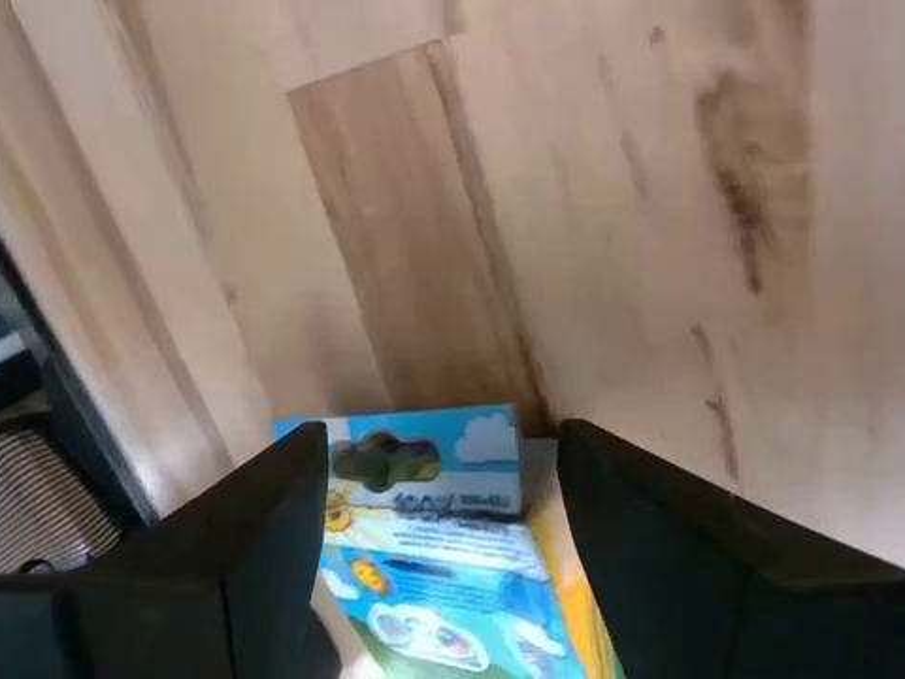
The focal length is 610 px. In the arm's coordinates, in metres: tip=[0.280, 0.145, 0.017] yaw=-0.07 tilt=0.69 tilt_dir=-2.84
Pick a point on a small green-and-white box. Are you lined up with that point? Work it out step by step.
Small green-and-white box: at (436, 547)
Spot straight below the gripper: (479, 414)
Gap right in the picture ≈ 0.001 m
Gap up in the picture ≈ -0.025 m
Picture right, in the arm's axes = (cos(yaw), sin(yaw)) = (cos(-0.07), sin(-0.07)) = (0.998, -0.070)
Picture up, in the arm's axes = (-sin(yaw), cos(yaw)) = (0.070, 0.998)
Move = gap right × picture right + gap up × picture up = 0.001 × (0.998, -0.070) + (-0.025) × (0.070, 0.998) = (-0.001, -0.025) m
Target = tip + move = (0.280, 0.145) + (-0.001, -0.025) = (0.279, 0.120) m
Distance to move = √((-0.001)² + (-0.025)²) = 0.025 m
Lined up (within 0.02 m)? 0.025 ≥ 0.02, so no
